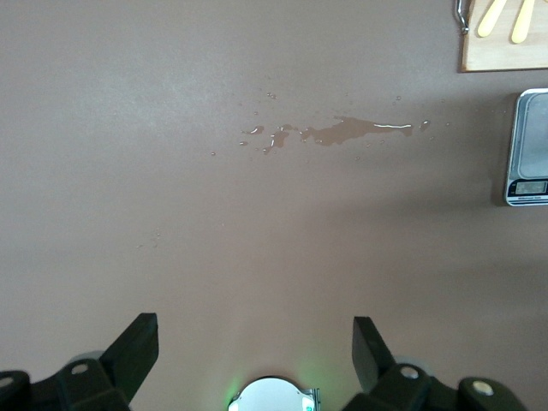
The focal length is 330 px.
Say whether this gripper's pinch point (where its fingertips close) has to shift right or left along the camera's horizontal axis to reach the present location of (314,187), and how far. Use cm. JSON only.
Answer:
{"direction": "right", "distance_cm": 8.0}

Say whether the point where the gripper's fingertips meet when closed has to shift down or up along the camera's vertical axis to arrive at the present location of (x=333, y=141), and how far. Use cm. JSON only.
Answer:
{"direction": "up", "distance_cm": 18.3}

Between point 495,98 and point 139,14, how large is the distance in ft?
2.05

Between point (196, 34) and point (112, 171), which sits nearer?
point (196, 34)

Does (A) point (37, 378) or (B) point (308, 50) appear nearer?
(B) point (308, 50)

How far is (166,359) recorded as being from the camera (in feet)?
2.32

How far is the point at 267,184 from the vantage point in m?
0.61

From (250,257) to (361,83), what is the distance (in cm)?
37.7

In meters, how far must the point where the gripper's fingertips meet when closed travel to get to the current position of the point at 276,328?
0.56

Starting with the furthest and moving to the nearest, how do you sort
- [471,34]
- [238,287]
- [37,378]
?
[37,378]
[238,287]
[471,34]

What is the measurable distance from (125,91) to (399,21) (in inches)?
18.81

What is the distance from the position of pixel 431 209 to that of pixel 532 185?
0.17 metres

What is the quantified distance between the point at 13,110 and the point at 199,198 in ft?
1.16

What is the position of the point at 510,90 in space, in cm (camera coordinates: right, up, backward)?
(40.9, 20.8, -57.4)

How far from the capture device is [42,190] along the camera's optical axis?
0.61 meters

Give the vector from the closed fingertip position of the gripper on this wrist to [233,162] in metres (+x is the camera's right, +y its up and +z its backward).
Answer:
(-0.068, 0.147, -0.438)

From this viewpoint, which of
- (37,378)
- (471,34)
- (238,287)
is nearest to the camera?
(471,34)

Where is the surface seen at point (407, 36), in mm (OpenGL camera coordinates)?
(218, 290, -551)

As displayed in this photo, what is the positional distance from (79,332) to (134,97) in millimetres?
498

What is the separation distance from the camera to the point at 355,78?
1.862ft

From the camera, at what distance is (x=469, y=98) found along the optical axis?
57.7 cm

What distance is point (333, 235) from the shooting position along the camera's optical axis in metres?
0.64

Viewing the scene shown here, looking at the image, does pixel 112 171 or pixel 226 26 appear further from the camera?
pixel 112 171

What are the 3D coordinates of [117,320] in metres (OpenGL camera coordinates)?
(-0.329, -0.231, -0.683)

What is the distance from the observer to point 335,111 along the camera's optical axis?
581 millimetres

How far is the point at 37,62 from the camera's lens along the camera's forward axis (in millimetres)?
556

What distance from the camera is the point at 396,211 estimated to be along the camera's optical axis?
628mm
